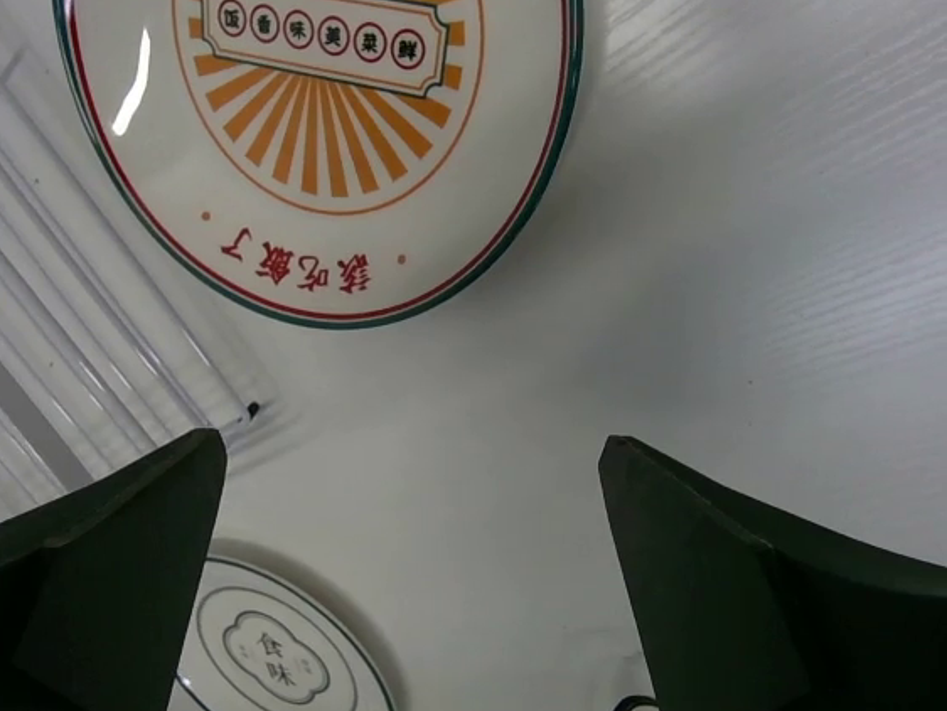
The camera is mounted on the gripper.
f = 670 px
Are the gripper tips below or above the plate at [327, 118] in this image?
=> below
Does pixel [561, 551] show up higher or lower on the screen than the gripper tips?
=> lower
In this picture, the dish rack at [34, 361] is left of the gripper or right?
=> left
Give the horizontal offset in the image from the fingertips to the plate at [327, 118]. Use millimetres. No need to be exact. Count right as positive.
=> -30
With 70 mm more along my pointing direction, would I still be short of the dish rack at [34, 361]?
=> yes
